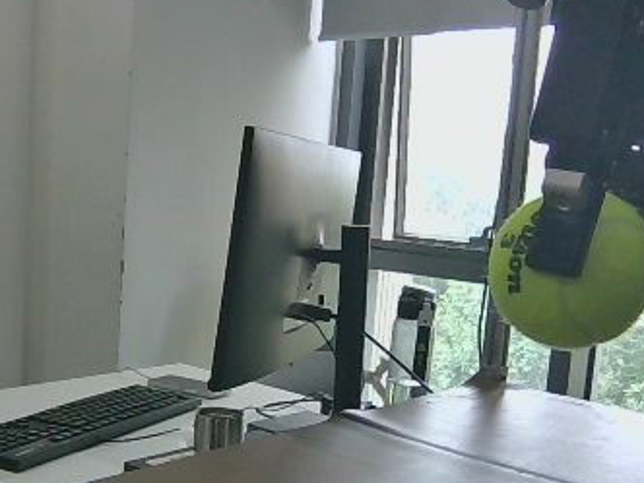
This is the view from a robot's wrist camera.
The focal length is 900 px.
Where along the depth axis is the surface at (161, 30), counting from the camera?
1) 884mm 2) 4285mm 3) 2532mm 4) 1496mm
3) 2532mm
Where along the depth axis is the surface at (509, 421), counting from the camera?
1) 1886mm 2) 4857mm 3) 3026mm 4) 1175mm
4) 1175mm
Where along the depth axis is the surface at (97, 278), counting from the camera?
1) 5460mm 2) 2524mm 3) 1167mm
2) 2524mm
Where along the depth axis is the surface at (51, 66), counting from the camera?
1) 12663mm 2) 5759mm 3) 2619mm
3) 2619mm
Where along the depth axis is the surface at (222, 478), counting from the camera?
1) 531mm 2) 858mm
2) 858mm
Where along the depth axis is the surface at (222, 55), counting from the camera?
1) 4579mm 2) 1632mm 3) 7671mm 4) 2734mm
4) 2734mm
